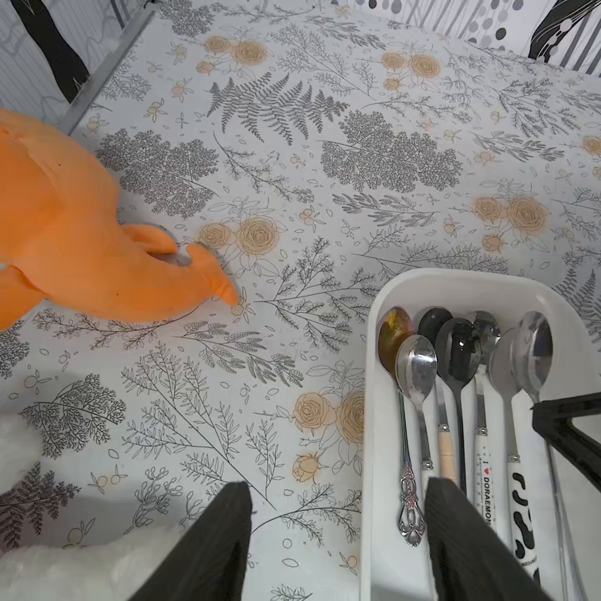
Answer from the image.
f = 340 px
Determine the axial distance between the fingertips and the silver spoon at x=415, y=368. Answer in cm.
15.9 cm
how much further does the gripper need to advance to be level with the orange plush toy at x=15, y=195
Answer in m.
0.172 m
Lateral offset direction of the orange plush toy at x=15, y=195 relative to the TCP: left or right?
Left
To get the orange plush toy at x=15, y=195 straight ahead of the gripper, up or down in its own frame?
Up
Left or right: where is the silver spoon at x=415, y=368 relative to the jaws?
Right
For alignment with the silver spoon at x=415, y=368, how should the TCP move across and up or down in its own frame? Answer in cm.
Right 6.7 cm; down 8.0 cm
